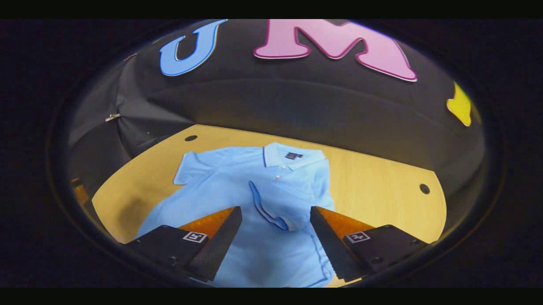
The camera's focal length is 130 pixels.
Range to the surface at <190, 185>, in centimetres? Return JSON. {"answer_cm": 27.5}
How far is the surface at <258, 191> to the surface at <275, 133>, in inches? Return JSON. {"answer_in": 11.3}
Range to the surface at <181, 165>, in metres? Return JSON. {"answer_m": 0.334}
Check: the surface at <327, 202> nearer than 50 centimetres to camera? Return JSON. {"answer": true}
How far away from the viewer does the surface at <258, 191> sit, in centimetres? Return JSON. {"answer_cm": 27.3}
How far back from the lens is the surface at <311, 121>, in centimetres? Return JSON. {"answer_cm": 38.9}
